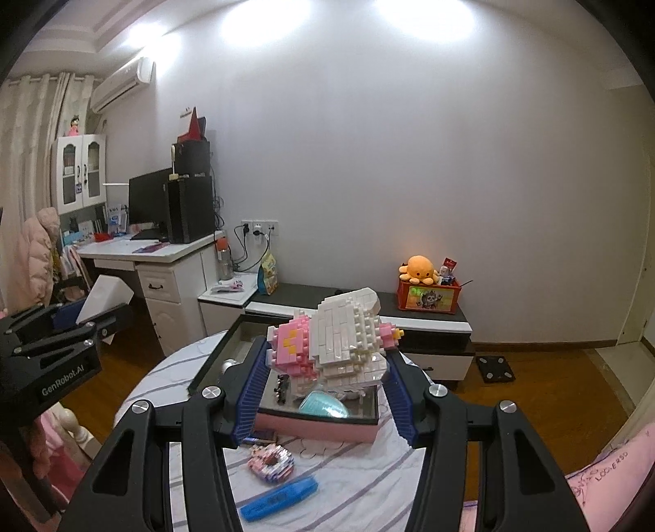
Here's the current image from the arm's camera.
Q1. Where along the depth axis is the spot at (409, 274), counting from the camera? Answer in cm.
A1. Approximately 123.7 cm.

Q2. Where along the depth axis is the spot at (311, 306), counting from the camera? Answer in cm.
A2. Approximately 130.3 cm.

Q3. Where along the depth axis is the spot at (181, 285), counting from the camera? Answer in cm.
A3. Approximately 115.5 cm.

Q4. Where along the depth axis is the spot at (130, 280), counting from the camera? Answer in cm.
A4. Approximately 195.9 cm.

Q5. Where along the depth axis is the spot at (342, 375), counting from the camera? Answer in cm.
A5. Approximately 9.0 cm.

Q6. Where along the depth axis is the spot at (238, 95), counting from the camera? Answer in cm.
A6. Approximately 118.4 cm.

